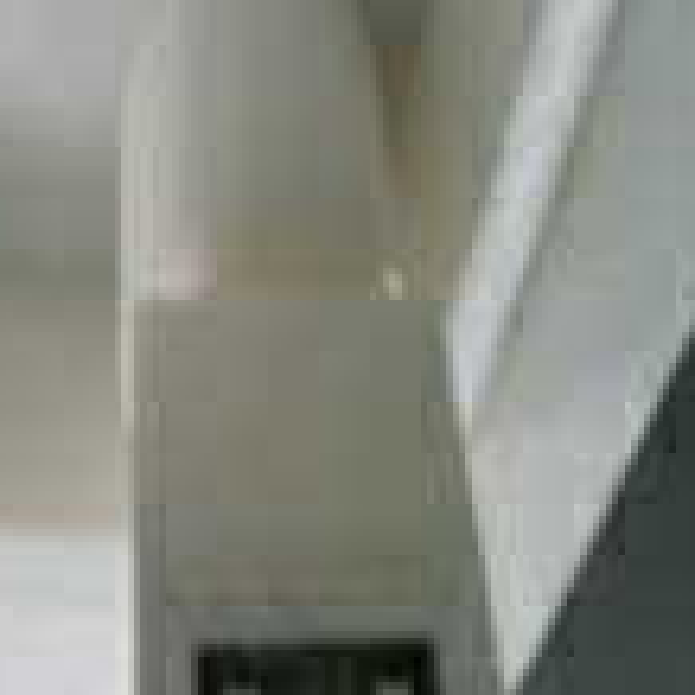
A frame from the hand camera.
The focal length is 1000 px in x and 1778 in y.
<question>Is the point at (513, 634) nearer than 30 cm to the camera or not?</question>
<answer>yes</answer>
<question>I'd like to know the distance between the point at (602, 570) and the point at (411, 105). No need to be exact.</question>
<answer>approx. 9 cm</answer>
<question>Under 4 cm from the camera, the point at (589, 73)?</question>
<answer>no</answer>
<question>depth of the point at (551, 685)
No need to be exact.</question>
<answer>approx. 21 cm</answer>
